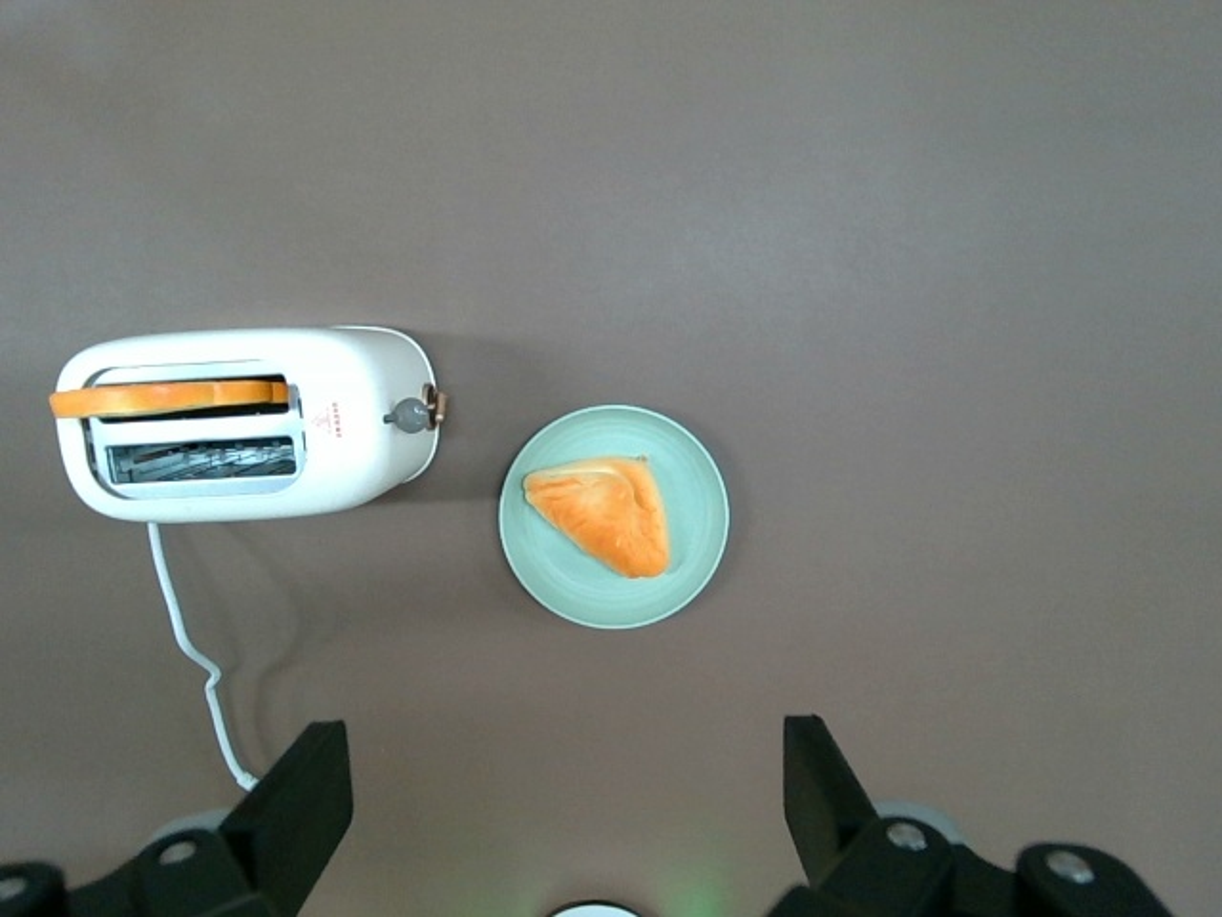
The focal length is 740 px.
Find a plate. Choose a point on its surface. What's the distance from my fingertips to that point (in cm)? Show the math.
Where the fingertips would meet: at (573, 712), depth ≈ 15.5 cm
Plate: at (566, 581), depth ≈ 66.1 cm
Ahead = object depth - fingertip depth = 66.1 - 15.5 = 50.6 cm
Right of the fingertips ≈ -3.8 cm
Down from the fingertips ≈ 5.6 cm
Distance = √(ahead² + right² + down²) = √(50.6² + (-3.8)² + 5.6²) = 51.1 cm
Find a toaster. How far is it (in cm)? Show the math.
Position in the image: (256, 421)
Edge pixels: (244, 331), (252, 518)
Apparent size = √((252 - 244)² + (518 - 331)²) = 187 px
Physical size ≈ 12.7 cm
Distance = focal length · physical size / apparent size = 740 · 12.7 / 187 = 50.3 cm
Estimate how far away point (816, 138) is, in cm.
61.7
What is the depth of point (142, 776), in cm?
70.1
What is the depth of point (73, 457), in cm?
47.6
